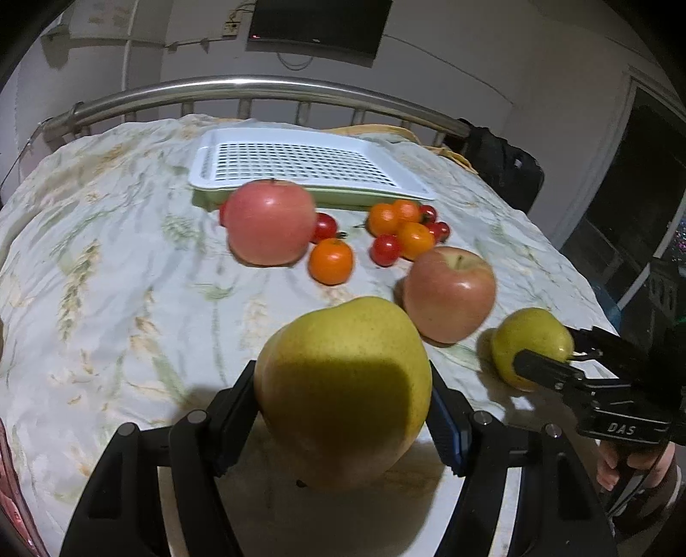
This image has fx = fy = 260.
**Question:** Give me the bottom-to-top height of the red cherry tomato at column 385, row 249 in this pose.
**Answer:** 0.018 m.

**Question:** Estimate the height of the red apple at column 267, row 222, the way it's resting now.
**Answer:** 0.057 m.

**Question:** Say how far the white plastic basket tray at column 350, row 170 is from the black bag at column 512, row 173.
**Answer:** 0.776 m.

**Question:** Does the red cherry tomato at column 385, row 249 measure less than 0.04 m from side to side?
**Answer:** Yes.

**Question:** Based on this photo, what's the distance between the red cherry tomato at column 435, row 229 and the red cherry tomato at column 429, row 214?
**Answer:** 0.031 m.

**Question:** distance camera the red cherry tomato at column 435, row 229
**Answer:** 0.284 m.

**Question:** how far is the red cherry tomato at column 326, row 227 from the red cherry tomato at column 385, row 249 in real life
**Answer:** 0.058 m.

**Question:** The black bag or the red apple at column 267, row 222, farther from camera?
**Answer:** The black bag.

